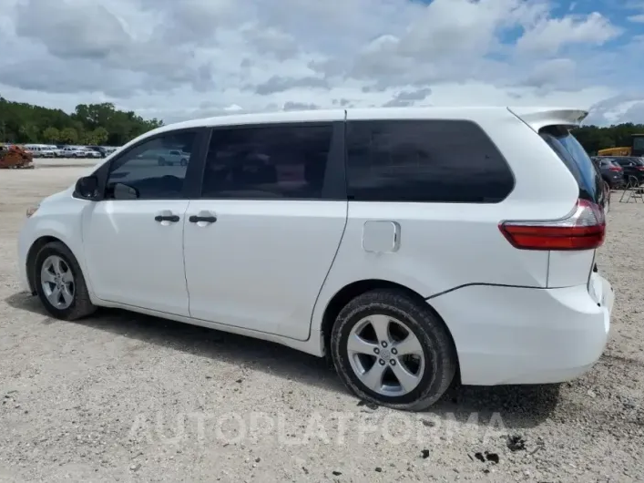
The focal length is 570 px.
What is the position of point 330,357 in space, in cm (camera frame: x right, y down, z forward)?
(6, 87, 431)

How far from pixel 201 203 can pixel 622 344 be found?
11.2 ft

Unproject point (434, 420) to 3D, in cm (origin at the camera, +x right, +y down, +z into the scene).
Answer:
(65, 104, 334)

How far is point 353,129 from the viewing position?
358 cm

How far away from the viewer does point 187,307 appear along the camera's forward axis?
4.21 m

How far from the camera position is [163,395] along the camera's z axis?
3645 millimetres

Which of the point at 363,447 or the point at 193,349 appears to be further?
the point at 193,349

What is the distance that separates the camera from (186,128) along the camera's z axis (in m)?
4.33

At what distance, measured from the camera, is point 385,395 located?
3.46m

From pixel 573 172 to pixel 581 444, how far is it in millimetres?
1453

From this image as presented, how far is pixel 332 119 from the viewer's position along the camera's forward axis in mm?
3666

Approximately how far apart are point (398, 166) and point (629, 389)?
2.10 m

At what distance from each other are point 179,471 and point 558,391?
239 cm

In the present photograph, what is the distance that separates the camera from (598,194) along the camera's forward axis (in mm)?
3278

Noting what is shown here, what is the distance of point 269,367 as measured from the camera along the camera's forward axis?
4096mm

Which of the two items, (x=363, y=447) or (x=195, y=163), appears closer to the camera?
(x=363, y=447)

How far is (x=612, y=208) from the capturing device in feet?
59.6

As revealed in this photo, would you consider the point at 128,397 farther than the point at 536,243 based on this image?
Yes

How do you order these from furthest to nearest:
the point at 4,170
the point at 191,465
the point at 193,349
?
the point at 4,170 → the point at 193,349 → the point at 191,465

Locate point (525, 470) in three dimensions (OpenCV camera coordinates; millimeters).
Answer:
(1005, 1134, 2845)

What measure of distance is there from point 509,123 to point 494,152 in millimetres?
188

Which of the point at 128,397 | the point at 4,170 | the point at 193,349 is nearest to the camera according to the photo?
the point at 128,397

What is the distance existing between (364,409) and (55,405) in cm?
190
